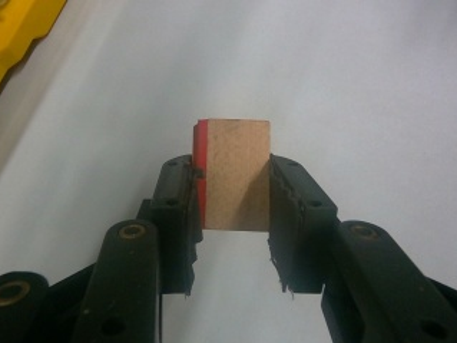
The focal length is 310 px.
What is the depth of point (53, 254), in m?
0.180
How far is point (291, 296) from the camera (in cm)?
17.0
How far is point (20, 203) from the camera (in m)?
0.187
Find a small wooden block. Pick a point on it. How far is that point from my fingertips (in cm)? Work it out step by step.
Where the fingertips would meet: at (227, 193), depth ≈ 11.4 cm
Small wooden block: at (237, 184), depth ≈ 8.5 cm
Ahead = object depth − fingertip depth = 8.5 − 11.4 = -2.9 cm
Right of the fingertips ≈ 0.0 cm
Down from the fingertips ≈ -0.4 cm
Straight-line distance = √(ahead² + right² + down²) = √((-2.9)² + 0.0² + (-0.4)²) = 2.9 cm
